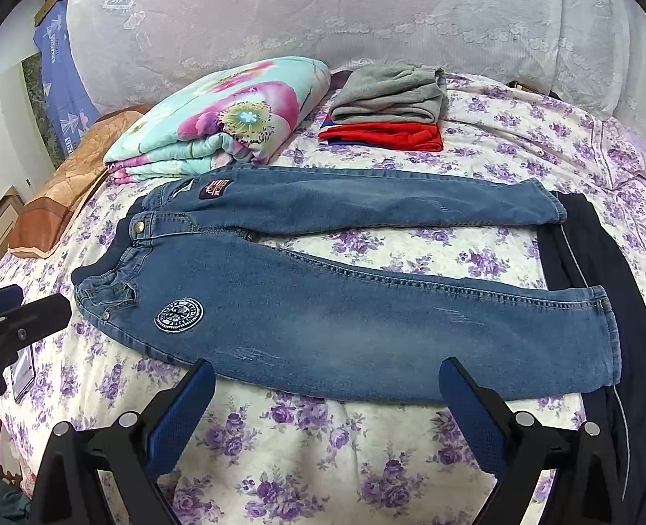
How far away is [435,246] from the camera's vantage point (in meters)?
0.308

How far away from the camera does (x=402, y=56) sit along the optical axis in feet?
1.757

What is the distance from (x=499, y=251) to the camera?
11.61 inches

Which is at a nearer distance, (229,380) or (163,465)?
(163,465)

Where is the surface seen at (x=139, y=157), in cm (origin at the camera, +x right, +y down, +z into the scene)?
(-38.3, -22.7, 45.9)

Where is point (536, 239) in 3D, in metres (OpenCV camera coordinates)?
(0.305, -0.040, 0.311)

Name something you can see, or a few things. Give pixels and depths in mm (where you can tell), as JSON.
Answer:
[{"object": "purple-flowered white bedsheet", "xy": [327, 472], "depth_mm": 172}, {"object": "dark navy garment", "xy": [634, 337]}]

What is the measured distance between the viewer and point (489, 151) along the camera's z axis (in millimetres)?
450

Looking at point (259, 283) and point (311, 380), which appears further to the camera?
point (259, 283)

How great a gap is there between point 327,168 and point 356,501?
422mm

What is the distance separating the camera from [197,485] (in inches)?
6.38

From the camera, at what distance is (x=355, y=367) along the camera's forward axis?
0.728 feet

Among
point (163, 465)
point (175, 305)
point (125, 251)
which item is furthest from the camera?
point (125, 251)

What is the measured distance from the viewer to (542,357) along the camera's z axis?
7.79 inches

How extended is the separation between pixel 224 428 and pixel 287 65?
2.276 feet

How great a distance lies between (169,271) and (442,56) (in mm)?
727

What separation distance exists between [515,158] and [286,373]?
0.560 m

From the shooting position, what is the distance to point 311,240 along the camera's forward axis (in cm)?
33.5
